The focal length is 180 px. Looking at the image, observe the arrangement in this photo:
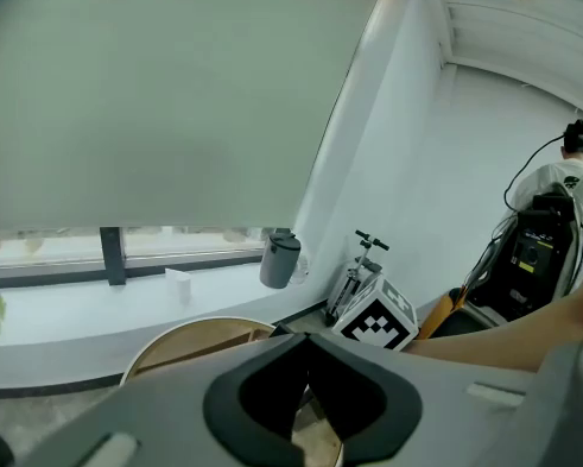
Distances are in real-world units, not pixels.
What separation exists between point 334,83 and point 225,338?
4.474 ft

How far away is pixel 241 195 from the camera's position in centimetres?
82.4

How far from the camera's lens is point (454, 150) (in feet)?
4.135

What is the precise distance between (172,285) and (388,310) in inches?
32.69

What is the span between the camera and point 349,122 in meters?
0.885

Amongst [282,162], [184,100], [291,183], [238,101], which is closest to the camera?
[184,100]

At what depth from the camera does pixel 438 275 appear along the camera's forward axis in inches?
55.37

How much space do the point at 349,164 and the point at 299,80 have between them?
1.609 feet

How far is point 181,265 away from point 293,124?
2.988ft

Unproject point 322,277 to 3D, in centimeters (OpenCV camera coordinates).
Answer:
(22.4, 32.2, 126.9)

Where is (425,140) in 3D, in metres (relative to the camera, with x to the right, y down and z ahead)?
(1.332, -0.971, 1.431)

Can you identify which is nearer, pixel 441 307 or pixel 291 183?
pixel 291 183

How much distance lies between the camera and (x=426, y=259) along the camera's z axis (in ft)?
4.882

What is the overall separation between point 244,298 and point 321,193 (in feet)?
2.348

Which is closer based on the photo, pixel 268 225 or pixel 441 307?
pixel 268 225

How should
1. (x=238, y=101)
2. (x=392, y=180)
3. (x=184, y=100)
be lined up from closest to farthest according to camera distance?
1. (x=184, y=100)
2. (x=238, y=101)
3. (x=392, y=180)

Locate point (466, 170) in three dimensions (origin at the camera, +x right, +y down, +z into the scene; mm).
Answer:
(1625, -633, 1208)

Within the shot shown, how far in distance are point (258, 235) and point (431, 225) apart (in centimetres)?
162.9

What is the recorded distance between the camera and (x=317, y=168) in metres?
1.033

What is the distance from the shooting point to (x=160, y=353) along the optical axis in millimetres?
433

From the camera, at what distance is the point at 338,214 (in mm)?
1021

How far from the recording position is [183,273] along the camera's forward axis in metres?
0.712

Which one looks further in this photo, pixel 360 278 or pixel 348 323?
pixel 360 278
